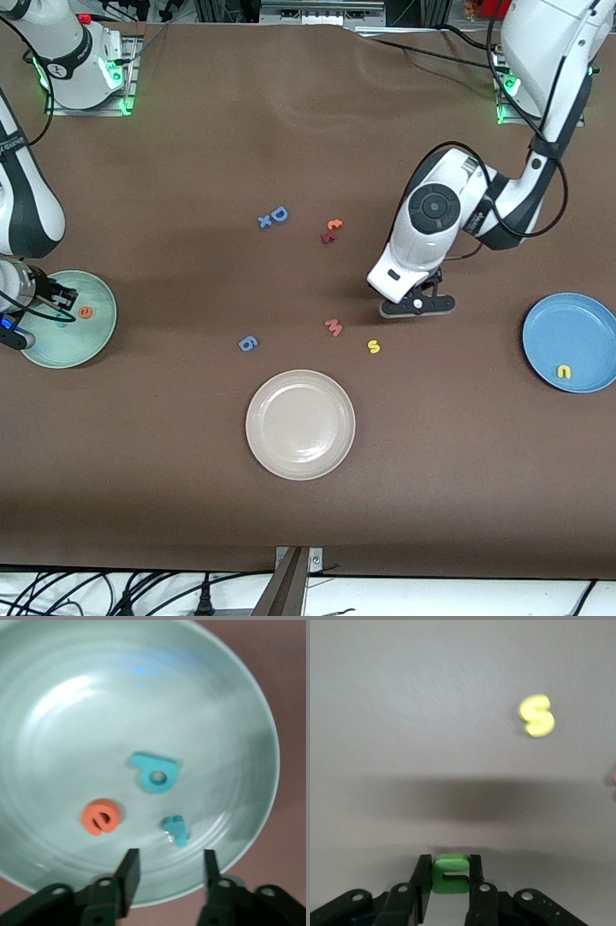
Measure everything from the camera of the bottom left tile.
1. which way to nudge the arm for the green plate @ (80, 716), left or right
Left
